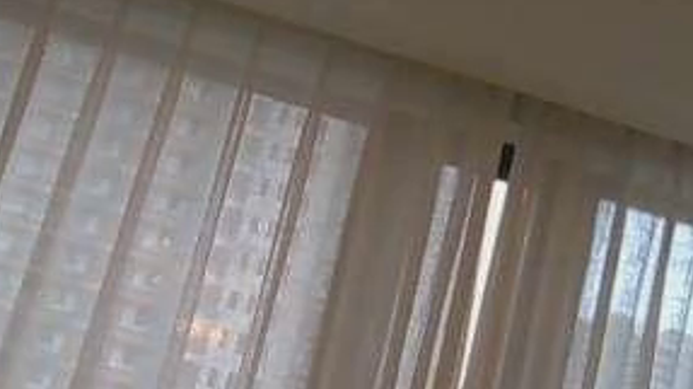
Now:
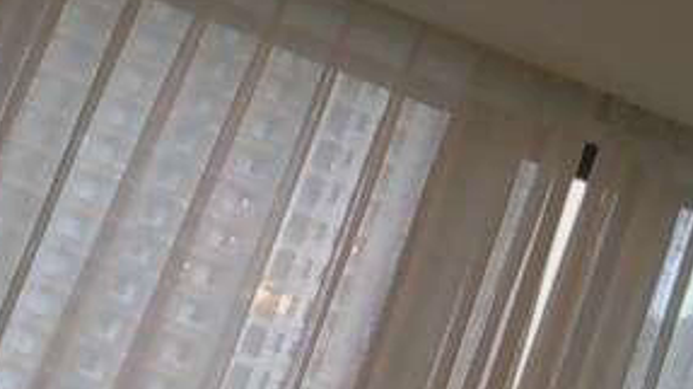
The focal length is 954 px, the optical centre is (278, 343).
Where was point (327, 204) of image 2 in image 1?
[249, 233]
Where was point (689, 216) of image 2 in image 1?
[609, 206]
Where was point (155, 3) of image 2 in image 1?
[61, 41]
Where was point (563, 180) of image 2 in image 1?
[485, 182]
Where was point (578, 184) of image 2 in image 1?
[499, 186]
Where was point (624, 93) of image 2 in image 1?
[534, 92]
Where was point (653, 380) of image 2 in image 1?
[592, 371]
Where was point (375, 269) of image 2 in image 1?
[309, 288]
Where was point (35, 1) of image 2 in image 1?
out of view
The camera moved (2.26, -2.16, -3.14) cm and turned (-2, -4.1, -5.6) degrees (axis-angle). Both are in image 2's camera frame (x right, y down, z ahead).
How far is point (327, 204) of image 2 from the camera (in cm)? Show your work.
In image 1: (249, 233)
Lens distortion: small
Corrected for the turn = (249, 233) rotated by (2, 4.1, 5.6) degrees = (330, 200)
Parallax in y = 200 - 204 = -4 px, too small to triangulate
Depth by eye: about 257.8 cm
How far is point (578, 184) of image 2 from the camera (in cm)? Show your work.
In image 1: (499, 186)
Lens distortion: small
Corrected for the turn = (499, 186) rotated by (2, 4.1, 5.6) degrees = (590, 174)
Parallax in x = 590 - 578 = 12 px
Pixels from centre = 590 - 278 = 312 px
Depth = (focal length * move right - pixels from centre * move ahead) / parallax = (954 * 2.26 - 312 * (-3.14)) / 12 = (2156.04 - (-979.68)) / 12 = 3135.72 / 12 = 261.3 cm
